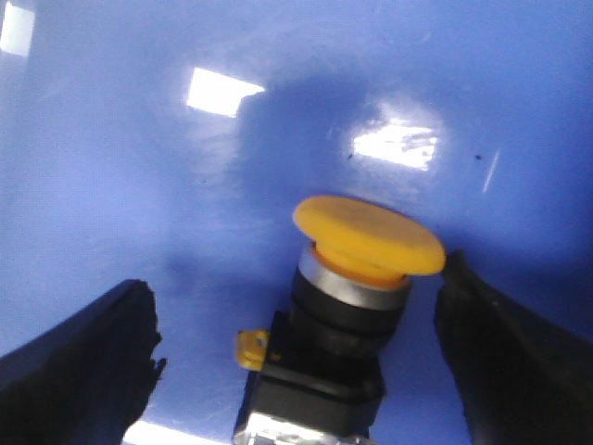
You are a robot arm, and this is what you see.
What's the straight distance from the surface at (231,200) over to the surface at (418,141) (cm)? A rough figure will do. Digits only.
6
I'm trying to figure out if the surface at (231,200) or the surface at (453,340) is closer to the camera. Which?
surface at (453,340)
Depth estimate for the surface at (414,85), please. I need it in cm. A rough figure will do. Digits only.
13
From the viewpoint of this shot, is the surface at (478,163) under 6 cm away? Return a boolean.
False
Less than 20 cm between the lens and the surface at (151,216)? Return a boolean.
True
